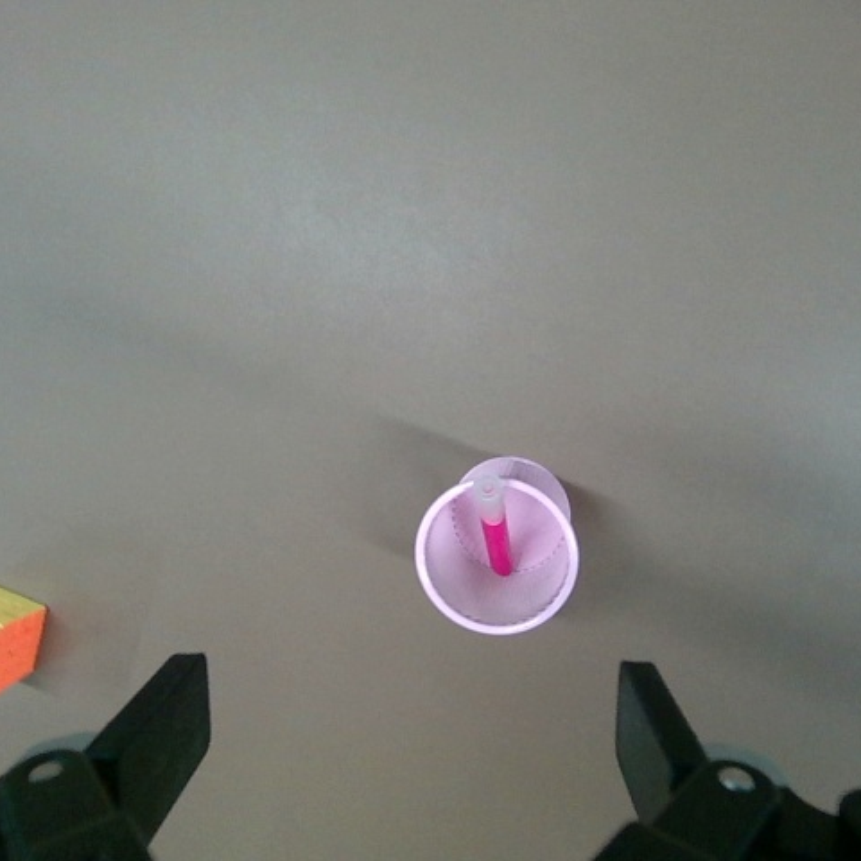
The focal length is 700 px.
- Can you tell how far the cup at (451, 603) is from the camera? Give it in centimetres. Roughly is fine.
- 40 cm
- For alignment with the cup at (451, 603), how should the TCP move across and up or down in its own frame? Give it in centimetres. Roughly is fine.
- 1 cm right, 5 cm down
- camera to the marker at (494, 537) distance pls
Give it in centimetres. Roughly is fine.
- 41 cm
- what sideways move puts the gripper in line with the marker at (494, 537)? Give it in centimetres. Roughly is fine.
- 3 cm right
